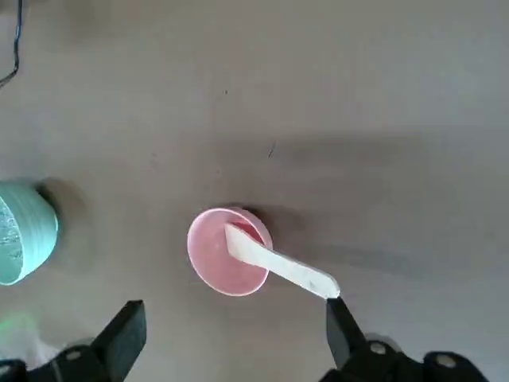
* **the pink bowl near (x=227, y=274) approach depth from the gripper tips:** 26.6 cm
* **the pink bowl horizontal offset from tool tip:** left 3.2 cm
